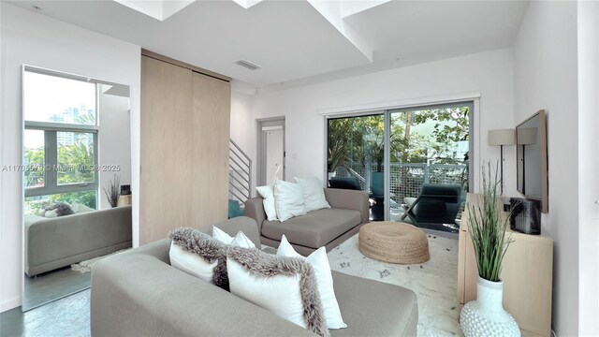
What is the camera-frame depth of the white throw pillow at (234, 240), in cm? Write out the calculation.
Opposite edges: (212, 235), (254, 244)
Physical size parallel to the image plane ≈ 23.5 cm
Size in pixels = sqrt((254 - 212)^2 + (244 - 235)^2) = 43 px
Focal length ≈ 250 px
Distance from the camera = focal length * physical size / size in pixels = 250 * 23.5 / 43 = 136.6 cm
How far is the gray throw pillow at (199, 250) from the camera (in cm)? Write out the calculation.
Opposite edges: (169, 235), (229, 287)
Physical size parallel to the image plane ≈ 37.4 cm
Size in pixels = sqrt((229 - 169)^2 + (287 - 235)^2) = 79 px
Distance from the camera = focal length * physical size / size in pixels = 250 * 37.4 / 79 = 118.4 cm
